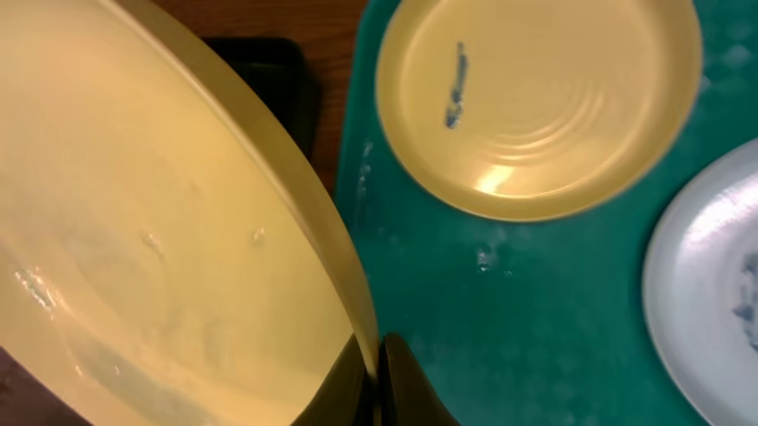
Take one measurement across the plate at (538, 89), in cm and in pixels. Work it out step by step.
Actual span ~ 18.5 cm
Edges: (378, 110), (688, 110)
Span in pixels = 688 - 378 = 310 px
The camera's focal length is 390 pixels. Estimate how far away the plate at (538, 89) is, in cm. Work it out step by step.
Depth = focal length * actual span / span in pixels = 390 * 18.5 / 310 = 23.3 cm
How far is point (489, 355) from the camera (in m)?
0.252
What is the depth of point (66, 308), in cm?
13.9
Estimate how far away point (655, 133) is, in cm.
22.2
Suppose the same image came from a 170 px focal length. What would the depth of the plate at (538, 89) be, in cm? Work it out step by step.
Depth = focal length * actual span / span in pixels = 170 * 18.5 / 310 = 10.1 cm
